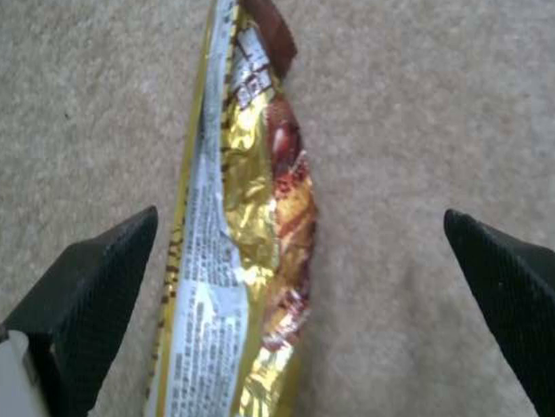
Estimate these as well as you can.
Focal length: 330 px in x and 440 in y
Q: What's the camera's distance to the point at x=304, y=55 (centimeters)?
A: About 21.3 cm.
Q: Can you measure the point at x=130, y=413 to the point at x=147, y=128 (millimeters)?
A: I get 125 mm.
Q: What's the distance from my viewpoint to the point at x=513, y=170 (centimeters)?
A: Depth: 20.3 cm.
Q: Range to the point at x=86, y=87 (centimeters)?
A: It's about 20.9 cm away.
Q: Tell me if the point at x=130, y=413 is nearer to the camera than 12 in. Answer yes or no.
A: yes
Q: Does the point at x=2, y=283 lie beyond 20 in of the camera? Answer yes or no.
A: no
